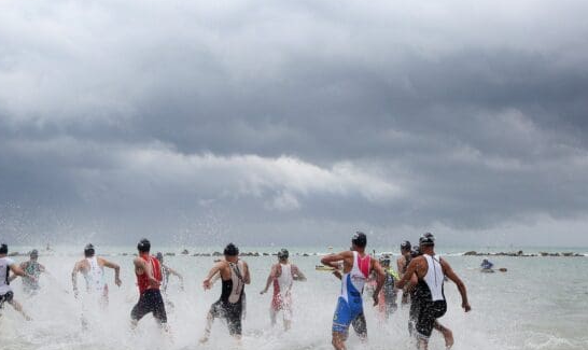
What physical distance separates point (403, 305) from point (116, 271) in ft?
22.8

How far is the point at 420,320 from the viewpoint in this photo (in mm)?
10727

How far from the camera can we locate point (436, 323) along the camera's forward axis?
10864 millimetres

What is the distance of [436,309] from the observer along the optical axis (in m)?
10.6

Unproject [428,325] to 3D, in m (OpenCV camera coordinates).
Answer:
(2.40, 2.73, 10.67)

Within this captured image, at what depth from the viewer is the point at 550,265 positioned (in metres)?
78.0

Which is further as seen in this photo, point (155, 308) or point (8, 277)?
point (8, 277)

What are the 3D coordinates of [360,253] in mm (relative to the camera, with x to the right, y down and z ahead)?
(1178, 1422, 10530)

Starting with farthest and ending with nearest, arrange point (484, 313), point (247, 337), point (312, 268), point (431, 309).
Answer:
1. point (312, 268)
2. point (484, 313)
3. point (247, 337)
4. point (431, 309)

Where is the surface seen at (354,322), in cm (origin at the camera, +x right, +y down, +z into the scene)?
(109, 270, 1066)

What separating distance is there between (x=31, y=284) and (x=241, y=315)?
8.20m

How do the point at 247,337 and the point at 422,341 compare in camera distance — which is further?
the point at 247,337

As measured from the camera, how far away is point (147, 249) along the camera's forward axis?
1192 cm

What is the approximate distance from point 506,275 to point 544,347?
43.3 m

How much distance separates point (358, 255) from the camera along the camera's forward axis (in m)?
10.5

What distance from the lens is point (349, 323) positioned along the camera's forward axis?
1036cm

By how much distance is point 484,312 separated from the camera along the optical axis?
2208 cm

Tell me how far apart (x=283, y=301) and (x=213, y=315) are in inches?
142

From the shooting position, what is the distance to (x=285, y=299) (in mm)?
15102

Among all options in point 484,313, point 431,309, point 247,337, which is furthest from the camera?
point 484,313

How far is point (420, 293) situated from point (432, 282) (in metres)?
0.29

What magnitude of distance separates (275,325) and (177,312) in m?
3.27

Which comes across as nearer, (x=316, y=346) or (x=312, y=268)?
(x=316, y=346)
